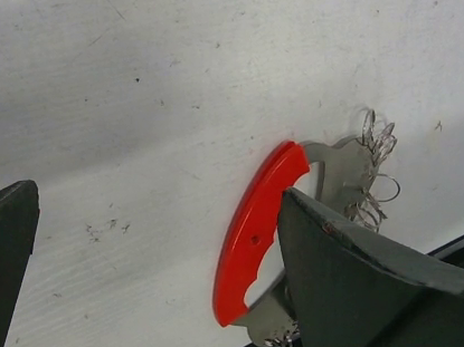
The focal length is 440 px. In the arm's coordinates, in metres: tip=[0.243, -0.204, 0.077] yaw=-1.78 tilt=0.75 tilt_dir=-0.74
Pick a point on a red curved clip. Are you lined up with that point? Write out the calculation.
Red curved clip: pixel (252, 232)
Going straight down, the gripper lands at: (102, 147)
Offset right in the picture ≈ 0.088 m
Offset up in the picture ≈ -0.061 m
Picture right, in the arm's axes = (cos(yaw), sin(yaw)) = (cos(-1.78), sin(-1.78)) = (-0.208, -0.978)
Picture up, in the arm's axes = (-sin(yaw), cos(yaw)) = (0.978, -0.208)
Move = offset right × picture right + offset up × picture up = 0.088 × (-0.208, -0.978) + (-0.061) × (0.978, -0.208) = (-0.078, -0.073) m
Target = tip + move = (0.243, -0.204) + (-0.078, -0.073) = (0.165, -0.277) m
Length of the move = √((-0.078)² + (-0.073)²) = 0.107 m
Lined up (within 0.02 m)? 0.107 ≥ 0.02, so no
